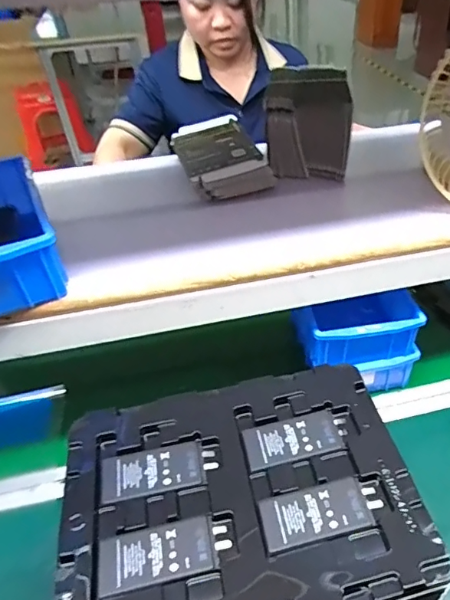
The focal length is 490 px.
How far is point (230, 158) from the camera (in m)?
0.584
